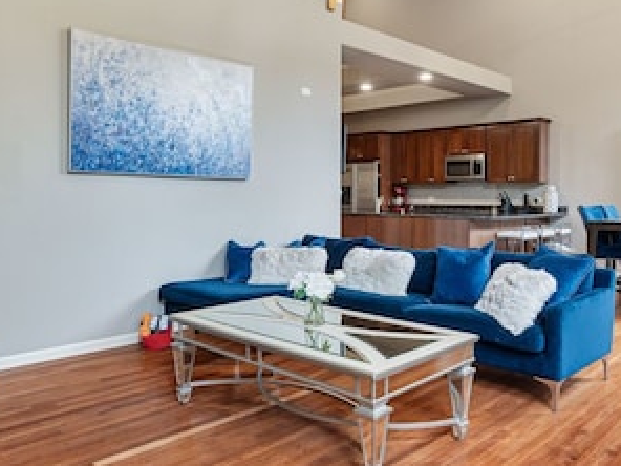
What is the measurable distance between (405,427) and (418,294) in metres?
1.70

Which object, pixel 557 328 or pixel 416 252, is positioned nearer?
pixel 557 328

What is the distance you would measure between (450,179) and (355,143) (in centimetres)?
195

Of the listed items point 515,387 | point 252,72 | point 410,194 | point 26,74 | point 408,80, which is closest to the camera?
point 515,387

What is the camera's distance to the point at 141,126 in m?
4.43

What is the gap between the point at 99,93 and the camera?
4191 millimetres

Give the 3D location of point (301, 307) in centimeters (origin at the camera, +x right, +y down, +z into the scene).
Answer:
(-3, 43, 345)

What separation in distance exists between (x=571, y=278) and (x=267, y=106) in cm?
316

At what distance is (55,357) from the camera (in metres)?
4.15

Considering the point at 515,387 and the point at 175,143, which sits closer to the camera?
the point at 515,387

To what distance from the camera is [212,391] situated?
3.40 metres

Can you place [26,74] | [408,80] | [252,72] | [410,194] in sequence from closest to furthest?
[26,74] < [252,72] < [408,80] < [410,194]

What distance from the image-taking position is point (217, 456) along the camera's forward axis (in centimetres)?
256

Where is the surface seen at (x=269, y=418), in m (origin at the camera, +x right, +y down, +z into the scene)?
(-0.18, 0.91, 2.94)

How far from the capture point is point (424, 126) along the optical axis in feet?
29.8

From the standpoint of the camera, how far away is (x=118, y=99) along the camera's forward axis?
168 inches

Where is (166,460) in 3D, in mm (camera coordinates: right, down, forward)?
(-576, 942, 2543)

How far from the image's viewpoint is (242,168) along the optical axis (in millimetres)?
5028

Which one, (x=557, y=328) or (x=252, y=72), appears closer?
(x=557, y=328)

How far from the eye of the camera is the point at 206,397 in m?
3.29

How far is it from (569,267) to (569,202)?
493 centimetres

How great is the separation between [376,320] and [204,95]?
2.58m

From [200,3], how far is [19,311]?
8.77ft
